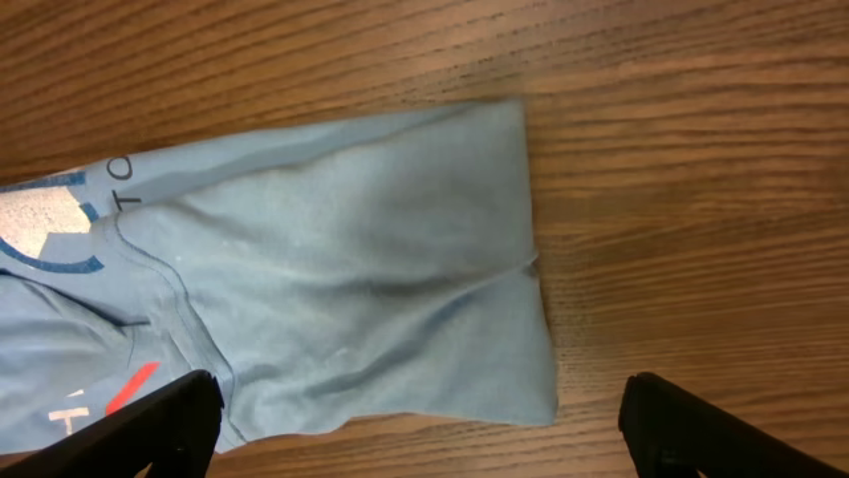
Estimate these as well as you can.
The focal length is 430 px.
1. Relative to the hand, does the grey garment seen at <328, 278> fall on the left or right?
Easy: left.
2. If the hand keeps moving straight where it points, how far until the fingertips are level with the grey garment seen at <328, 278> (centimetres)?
Around 11.7 centimetres to go.
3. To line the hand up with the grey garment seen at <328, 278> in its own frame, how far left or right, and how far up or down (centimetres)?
Move 4.7 centimetres to the left and 3.8 centimetres down.
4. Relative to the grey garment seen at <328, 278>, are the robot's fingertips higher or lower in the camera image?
The robot's fingertips are lower in the camera image.
